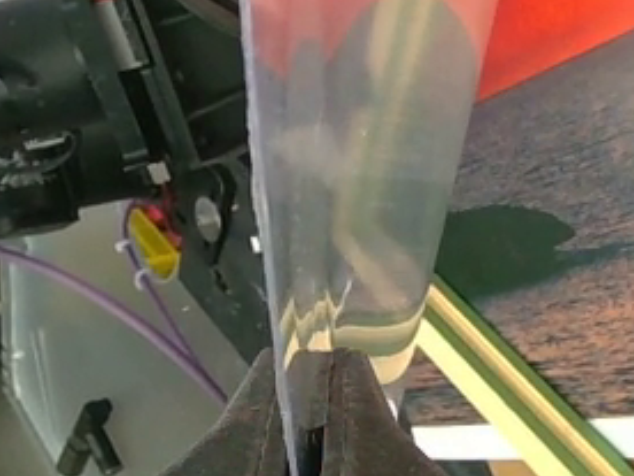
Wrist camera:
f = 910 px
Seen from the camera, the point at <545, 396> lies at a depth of 36.5 cm.
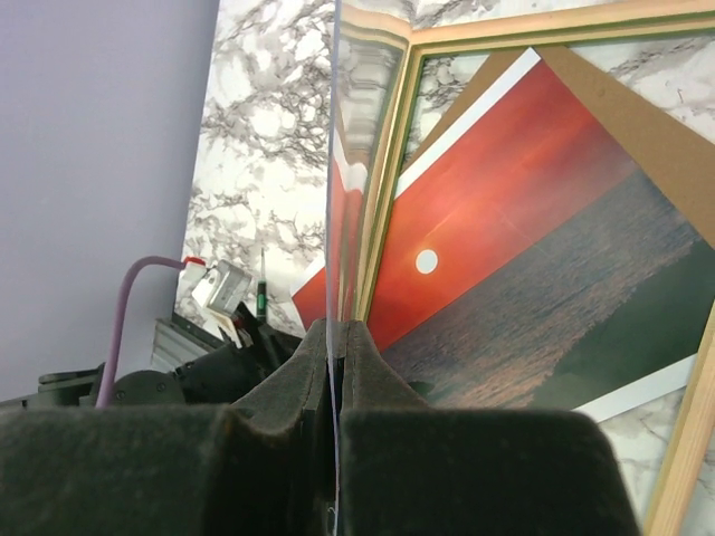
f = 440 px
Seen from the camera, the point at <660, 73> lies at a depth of 33.0 cm.
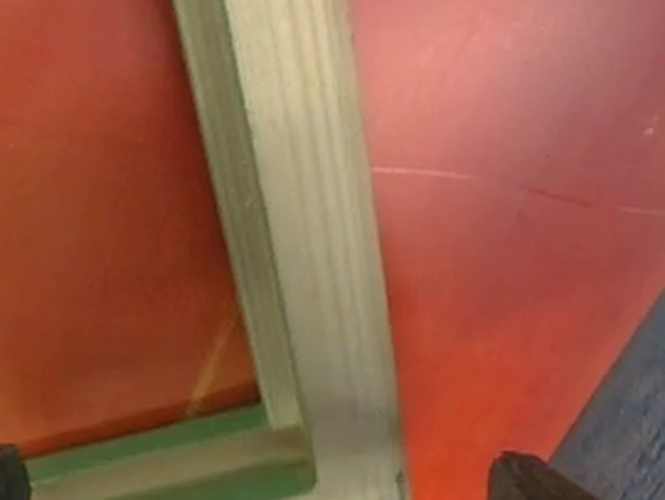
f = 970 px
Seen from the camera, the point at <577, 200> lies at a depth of 16.6 cm.
